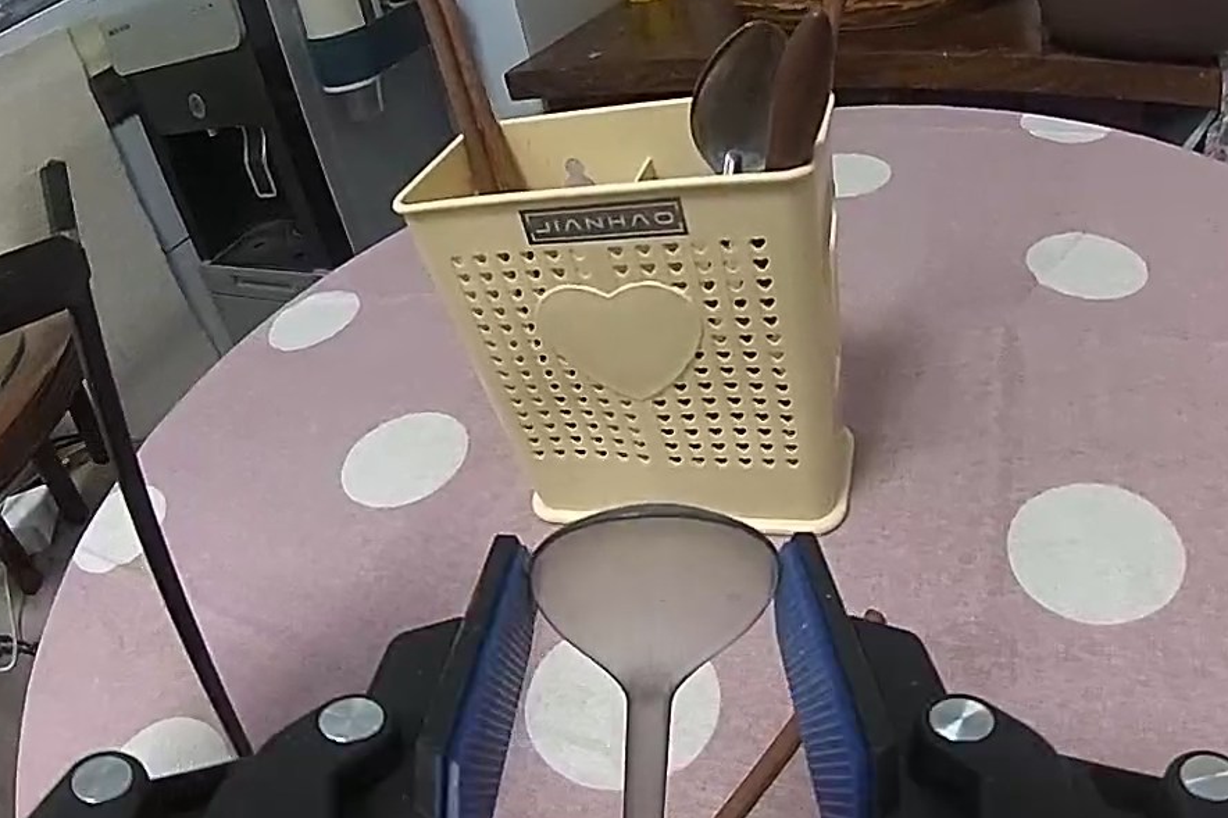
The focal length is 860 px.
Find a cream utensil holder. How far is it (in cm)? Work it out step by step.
Location: (642, 318)
Edge pixels: (460, 337), (837, 308)
Size in the image = sqrt((837 - 460)^2 + (337 - 308)^2) = 378 px
True size ≈ 13.5 cm
Depth = focal length * true size / size in the image = 860 * 13.5 / 378 = 30.7 cm
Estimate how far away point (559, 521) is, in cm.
35.9
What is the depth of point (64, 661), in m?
0.34
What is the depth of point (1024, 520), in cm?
30.6
